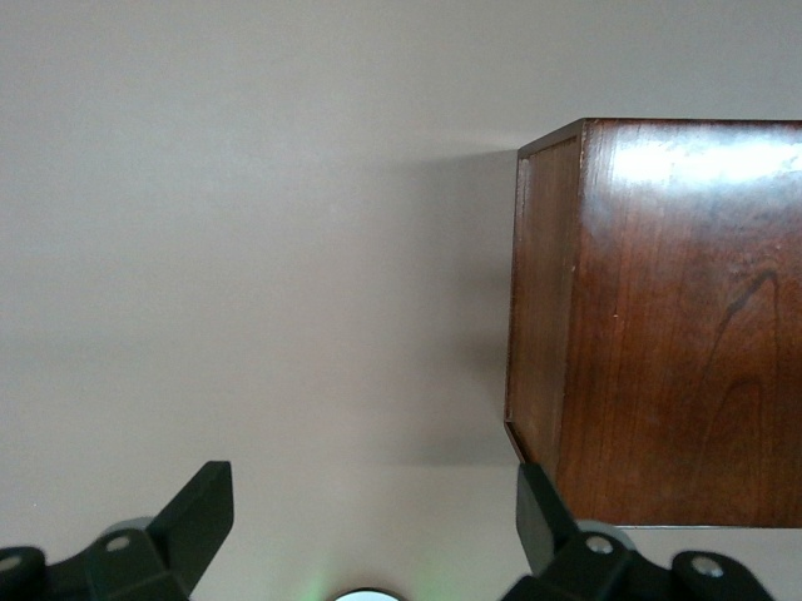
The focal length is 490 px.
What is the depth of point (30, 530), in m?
0.661
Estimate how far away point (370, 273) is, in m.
0.596
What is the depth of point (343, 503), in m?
0.657
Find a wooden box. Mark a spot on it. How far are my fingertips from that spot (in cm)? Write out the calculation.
Where the fingertips would meet: at (374, 489), depth ≈ 16.4 cm
Wooden box: at (656, 363), depth ≈ 39.7 cm
Ahead = object depth − fingertip depth = 39.7 − 16.4 = 23.3 cm
Right of the fingertips ≈ 21.7 cm
Down from the fingertips ≈ -1.5 cm
Straight-line distance = √(ahead² + right² + down²) = √(23.3² + 21.7² + (-1.5)²) = 31.9 cm
